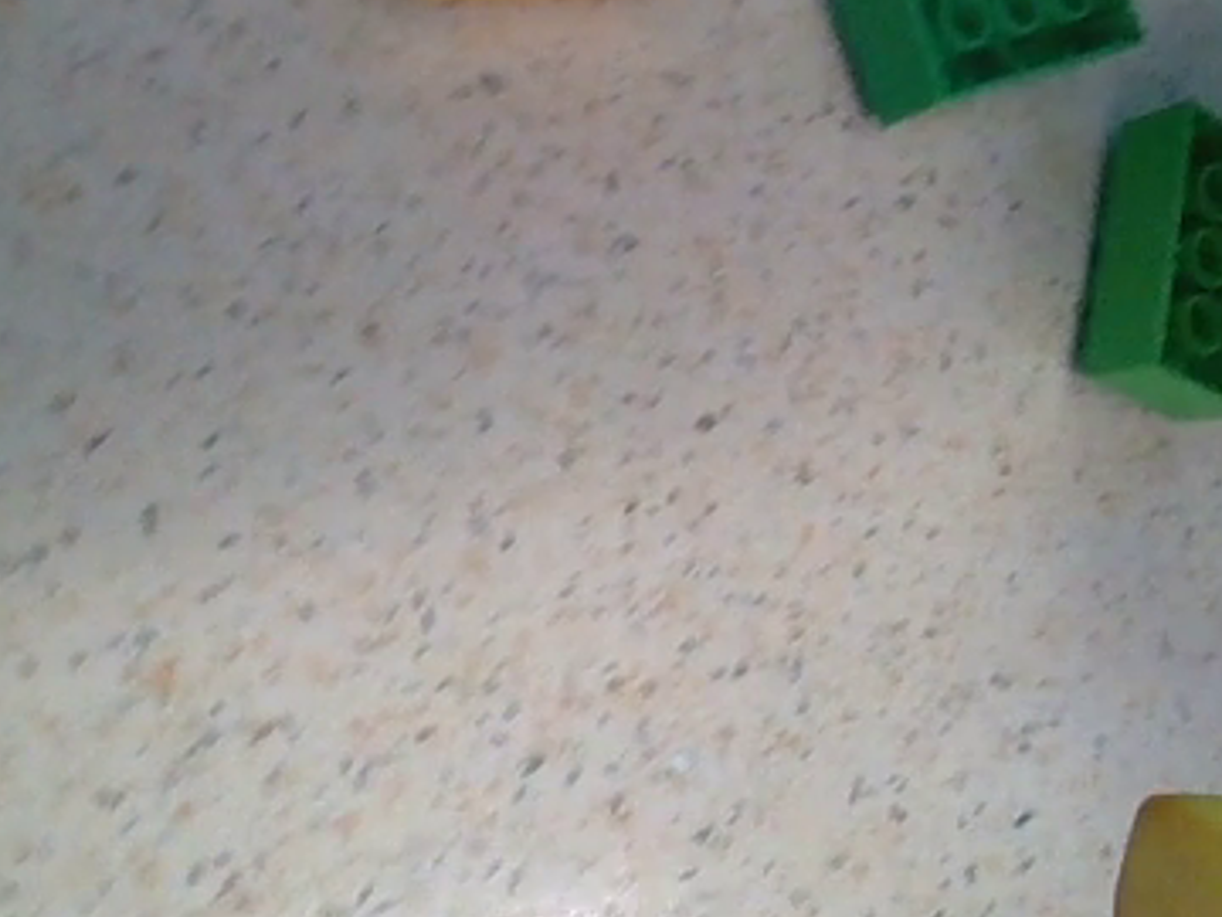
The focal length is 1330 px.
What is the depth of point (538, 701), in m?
0.228
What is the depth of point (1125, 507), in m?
0.297
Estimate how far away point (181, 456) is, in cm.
20.6
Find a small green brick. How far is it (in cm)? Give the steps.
Pixel: (1189, 185)
Edges: (1160, 413), (1195, 103)
Apparent size = sqrt((1195 - 1160)^2 + (413 - 103)^2) = 312 px
Actual size ≈ 6.9 cm
Depth = focal length * actual size / apparent size = 1330 * 6.9 / 312 = 29.4 cm
